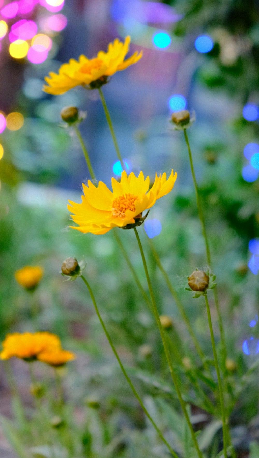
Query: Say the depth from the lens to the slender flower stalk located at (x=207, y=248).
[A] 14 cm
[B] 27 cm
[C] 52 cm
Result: [B]
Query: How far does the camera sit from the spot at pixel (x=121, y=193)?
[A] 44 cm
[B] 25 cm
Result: [B]
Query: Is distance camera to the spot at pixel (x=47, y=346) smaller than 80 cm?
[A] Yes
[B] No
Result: [A]
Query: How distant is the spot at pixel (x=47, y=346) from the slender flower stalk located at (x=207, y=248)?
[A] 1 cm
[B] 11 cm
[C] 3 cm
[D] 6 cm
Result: [B]
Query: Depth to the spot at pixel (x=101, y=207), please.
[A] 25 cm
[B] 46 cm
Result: [A]
